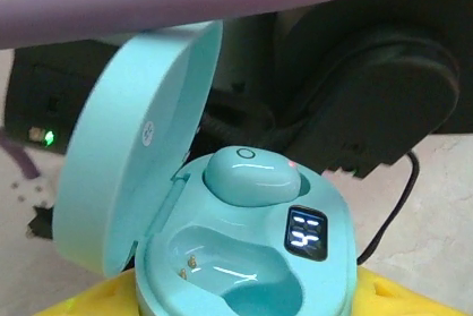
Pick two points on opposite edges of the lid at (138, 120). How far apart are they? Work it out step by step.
Actual span: about 4.1 cm
Opposite edges: (80, 262), (178, 27)
Span in pixels = sqrt((178 - 80)^2 + (262 - 27)^2) = 255 px
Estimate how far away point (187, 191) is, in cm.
9.2
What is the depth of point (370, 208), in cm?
44.5
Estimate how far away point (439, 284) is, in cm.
42.7
